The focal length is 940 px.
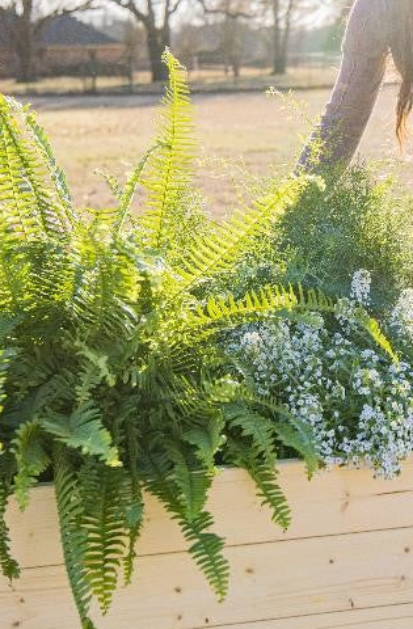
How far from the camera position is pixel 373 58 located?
2.50 m

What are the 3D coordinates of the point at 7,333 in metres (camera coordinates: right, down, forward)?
(-0.30, 0.03, 1.50)

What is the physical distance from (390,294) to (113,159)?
989 cm

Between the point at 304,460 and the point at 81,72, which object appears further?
the point at 81,72

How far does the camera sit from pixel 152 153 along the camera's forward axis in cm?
169

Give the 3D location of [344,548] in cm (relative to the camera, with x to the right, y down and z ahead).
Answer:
(25, 41, 171)

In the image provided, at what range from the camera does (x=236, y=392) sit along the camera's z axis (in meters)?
1.59

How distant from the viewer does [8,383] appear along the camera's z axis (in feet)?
5.18

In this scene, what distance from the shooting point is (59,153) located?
41.9ft

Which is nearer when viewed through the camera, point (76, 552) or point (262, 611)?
point (76, 552)

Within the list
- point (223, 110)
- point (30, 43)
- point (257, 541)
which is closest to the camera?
point (257, 541)

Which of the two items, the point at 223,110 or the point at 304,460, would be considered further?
the point at 223,110

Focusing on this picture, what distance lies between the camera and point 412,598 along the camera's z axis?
1761 millimetres

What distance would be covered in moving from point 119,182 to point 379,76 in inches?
36.4

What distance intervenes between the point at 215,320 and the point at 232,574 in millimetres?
441

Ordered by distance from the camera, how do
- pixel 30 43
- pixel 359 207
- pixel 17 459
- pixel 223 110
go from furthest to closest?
pixel 30 43
pixel 223 110
pixel 359 207
pixel 17 459

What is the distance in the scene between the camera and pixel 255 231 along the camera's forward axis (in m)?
1.68

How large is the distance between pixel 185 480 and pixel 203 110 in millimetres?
22499

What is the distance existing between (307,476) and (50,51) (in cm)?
5194

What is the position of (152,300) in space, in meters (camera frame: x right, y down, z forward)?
(-0.09, -0.03, 1.62)

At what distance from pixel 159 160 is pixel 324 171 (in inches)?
32.8

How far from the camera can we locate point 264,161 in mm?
11225

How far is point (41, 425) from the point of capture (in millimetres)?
1475
